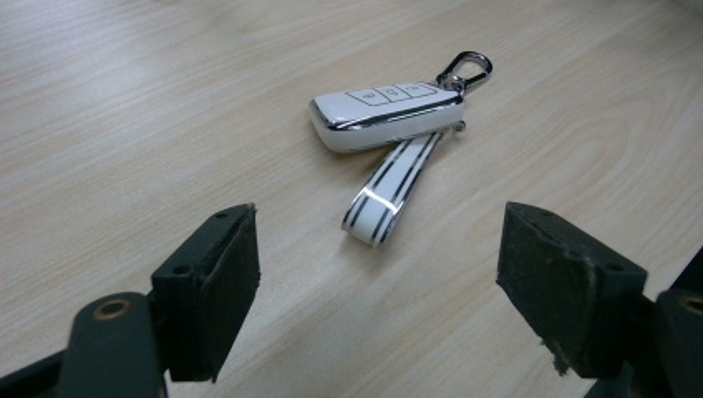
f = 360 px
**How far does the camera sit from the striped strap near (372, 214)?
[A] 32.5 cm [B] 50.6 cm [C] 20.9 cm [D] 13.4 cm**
[D]

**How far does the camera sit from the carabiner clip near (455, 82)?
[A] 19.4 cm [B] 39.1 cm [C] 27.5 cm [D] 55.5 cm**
[A]

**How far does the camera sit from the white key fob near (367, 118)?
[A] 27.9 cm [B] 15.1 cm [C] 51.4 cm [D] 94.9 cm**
[B]

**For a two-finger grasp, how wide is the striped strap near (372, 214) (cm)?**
1.6 cm

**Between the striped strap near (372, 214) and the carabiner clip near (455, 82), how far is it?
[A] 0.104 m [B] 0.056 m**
[A]

